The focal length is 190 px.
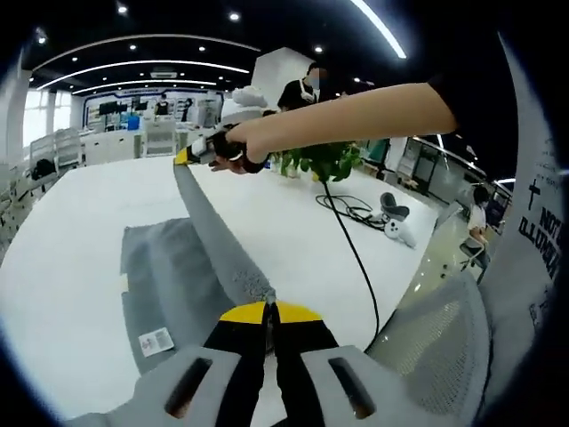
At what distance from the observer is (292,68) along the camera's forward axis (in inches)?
112.67

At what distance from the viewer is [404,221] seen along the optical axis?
74.8 cm

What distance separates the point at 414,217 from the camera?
86.3 cm

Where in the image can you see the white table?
[62,267]

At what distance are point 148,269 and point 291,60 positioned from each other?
408.1cm

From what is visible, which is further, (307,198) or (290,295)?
(307,198)

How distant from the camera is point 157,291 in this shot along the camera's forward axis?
9.29 inches

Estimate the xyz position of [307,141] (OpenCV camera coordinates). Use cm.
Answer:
(3.5, -9.3, 22.0)

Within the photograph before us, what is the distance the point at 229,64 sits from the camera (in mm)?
3785

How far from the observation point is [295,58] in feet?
9.13

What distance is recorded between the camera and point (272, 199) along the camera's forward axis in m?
0.65

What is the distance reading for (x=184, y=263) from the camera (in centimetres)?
30.6

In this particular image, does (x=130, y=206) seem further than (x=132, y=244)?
Yes

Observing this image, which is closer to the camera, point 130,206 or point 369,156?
point 130,206

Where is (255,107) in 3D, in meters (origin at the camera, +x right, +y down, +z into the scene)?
(-0.038, -0.177, 0.267)

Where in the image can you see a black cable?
(358, 259)

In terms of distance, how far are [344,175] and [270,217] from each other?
0.39 meters

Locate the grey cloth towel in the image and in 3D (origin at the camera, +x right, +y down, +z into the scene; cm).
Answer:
(190, 267), at (-15.7, 9.0, 30.2)

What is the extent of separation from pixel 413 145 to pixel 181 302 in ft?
21.62

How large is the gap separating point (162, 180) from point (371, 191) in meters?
1.14
